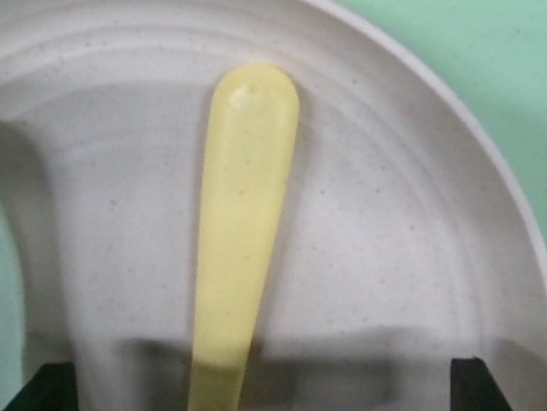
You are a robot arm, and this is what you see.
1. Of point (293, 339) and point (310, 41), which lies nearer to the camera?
Between point (310, 41) and point (293, 339), the nearer to the camera turns out to be point (310, 41).
